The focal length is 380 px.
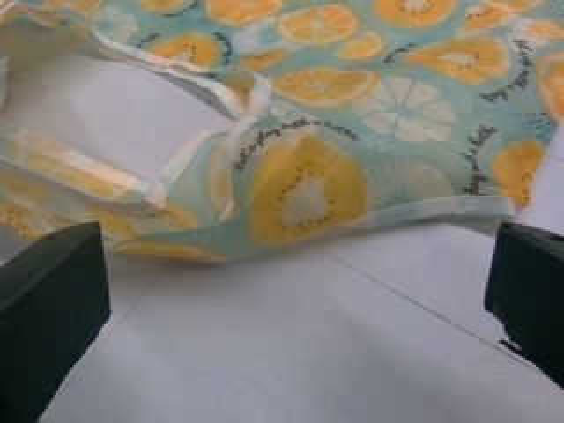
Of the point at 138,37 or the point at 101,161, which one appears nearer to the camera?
the point at 101,161

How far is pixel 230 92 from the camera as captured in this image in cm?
20.1

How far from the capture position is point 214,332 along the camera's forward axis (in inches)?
5.52

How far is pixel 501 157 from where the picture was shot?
156mm

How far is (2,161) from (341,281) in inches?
5.22

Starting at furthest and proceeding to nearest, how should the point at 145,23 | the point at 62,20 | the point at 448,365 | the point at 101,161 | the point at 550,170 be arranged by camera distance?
the point at 145,23
the point at 62,20
the point at 101,161
the point at 550,170
the point at 448,365

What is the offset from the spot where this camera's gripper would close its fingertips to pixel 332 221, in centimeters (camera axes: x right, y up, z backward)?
(1.6, 0.3, -2.8)

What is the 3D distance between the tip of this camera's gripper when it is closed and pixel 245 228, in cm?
2.0

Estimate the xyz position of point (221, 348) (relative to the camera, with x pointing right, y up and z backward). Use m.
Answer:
(-0.022, -0.049, -0.137)

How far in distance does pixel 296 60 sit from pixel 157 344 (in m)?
0.160

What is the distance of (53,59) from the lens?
23.8cm

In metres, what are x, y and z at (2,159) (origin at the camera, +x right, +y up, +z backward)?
(-0.101, 0.019, -0.132)

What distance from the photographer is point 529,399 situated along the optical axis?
123 millimetres

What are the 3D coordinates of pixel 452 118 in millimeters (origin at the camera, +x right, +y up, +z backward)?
(70, 38, -162)

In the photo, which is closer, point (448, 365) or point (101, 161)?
point (448, 365)

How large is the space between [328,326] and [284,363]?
0.020m

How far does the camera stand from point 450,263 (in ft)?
0.483

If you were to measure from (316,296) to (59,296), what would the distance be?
95mm

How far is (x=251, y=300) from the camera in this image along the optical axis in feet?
0.477

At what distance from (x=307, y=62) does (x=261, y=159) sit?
0.101 meters

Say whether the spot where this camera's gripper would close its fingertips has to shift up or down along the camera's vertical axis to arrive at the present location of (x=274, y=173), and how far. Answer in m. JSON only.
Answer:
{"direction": "up", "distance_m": 0.019}

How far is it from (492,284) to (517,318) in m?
0.010

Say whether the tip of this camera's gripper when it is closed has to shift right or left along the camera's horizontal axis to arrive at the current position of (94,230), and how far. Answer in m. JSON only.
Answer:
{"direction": "left", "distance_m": 0.044}

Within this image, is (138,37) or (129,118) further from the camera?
(138,37)

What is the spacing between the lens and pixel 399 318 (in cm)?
13.9

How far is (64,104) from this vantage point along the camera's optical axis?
8.51 inches

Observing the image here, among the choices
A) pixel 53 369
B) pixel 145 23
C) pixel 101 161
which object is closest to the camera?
pixel 53 369
